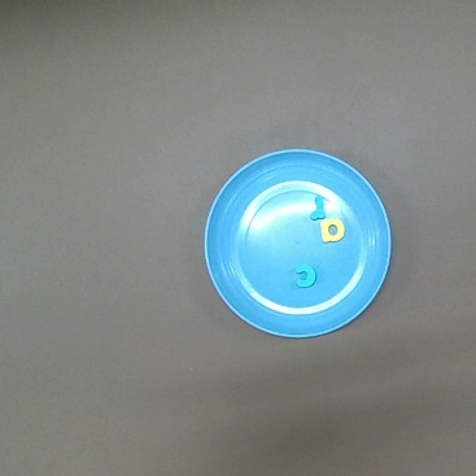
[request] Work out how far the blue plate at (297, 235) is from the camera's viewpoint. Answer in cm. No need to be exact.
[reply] That's 55 cm.
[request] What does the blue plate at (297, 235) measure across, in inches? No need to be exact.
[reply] My estimate is 8 in.
